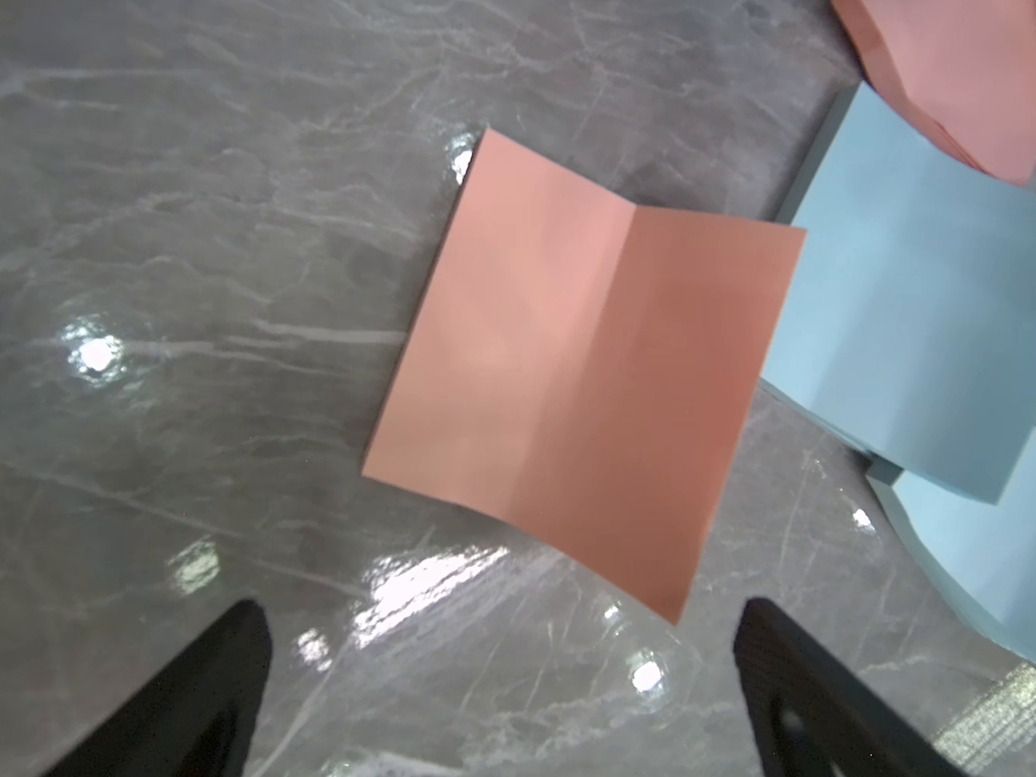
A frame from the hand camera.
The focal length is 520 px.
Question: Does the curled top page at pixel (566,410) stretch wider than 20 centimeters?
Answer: No.

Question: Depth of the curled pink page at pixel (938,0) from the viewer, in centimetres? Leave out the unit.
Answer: 13.8

